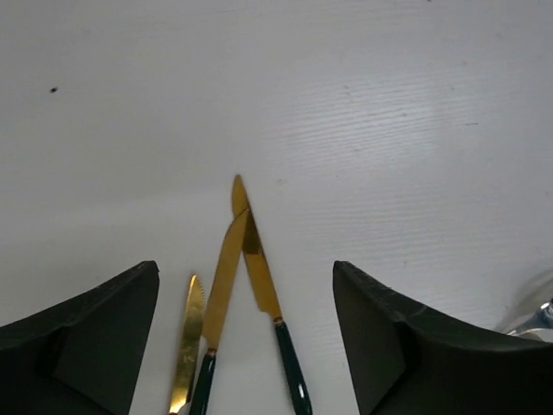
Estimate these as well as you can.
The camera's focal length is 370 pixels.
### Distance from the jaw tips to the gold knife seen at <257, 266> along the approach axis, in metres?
Approx. 0.071 metres.

